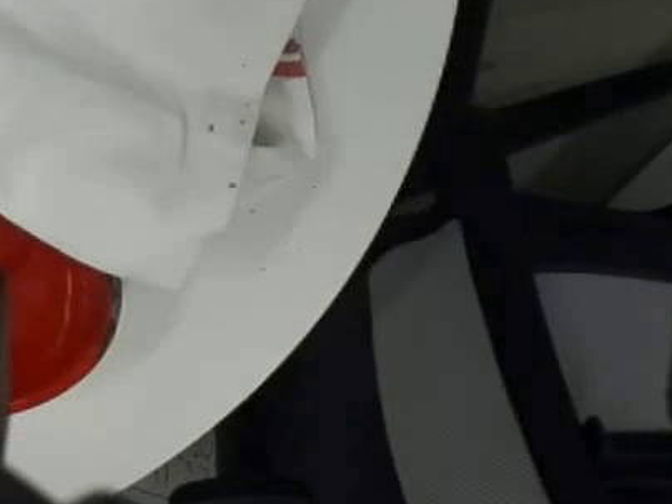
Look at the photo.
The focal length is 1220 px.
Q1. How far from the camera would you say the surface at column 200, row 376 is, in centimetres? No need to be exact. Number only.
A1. 68

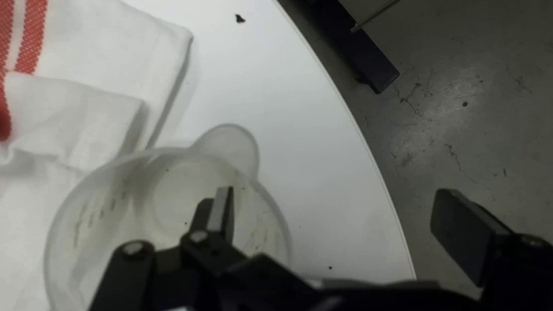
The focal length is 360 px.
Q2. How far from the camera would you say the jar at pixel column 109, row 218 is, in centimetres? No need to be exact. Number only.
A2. 18

